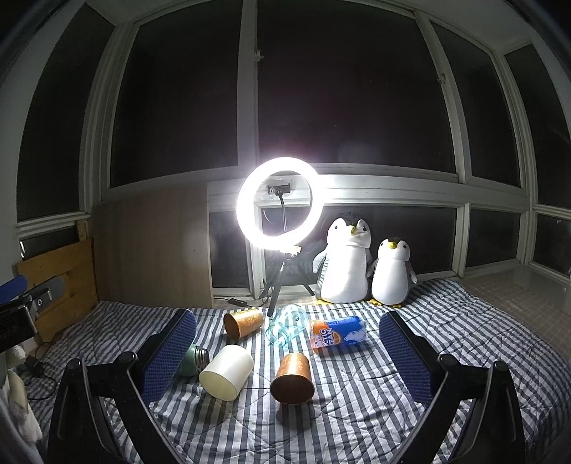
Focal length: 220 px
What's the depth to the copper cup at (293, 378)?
328 mm
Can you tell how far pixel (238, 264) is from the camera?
838 mm
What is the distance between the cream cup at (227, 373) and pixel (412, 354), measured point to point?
343 mm
